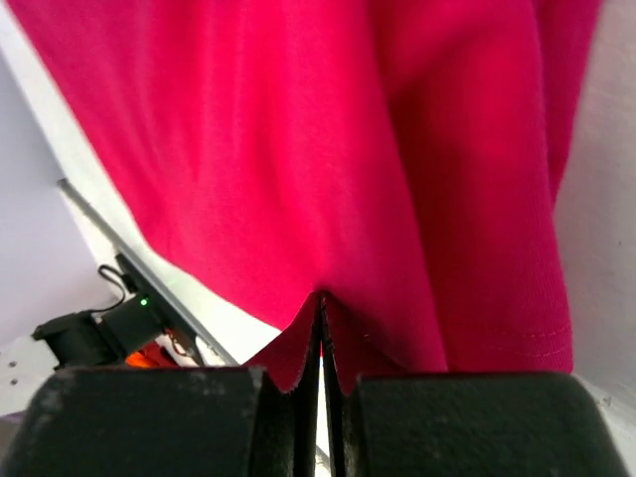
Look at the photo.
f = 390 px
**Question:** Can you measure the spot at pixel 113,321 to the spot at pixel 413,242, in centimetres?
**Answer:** approx 47.2 centimetres

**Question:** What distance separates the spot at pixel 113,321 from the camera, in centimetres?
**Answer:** About 47.4 centimetres from the camera.

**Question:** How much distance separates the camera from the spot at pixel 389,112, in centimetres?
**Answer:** I'd estimate 9.6 centimetres.

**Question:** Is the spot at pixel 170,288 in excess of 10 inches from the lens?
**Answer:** yes

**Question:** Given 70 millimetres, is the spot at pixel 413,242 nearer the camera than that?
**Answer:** no

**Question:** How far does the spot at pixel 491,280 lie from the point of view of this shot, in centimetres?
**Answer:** Roughly 10.5 centimetres.

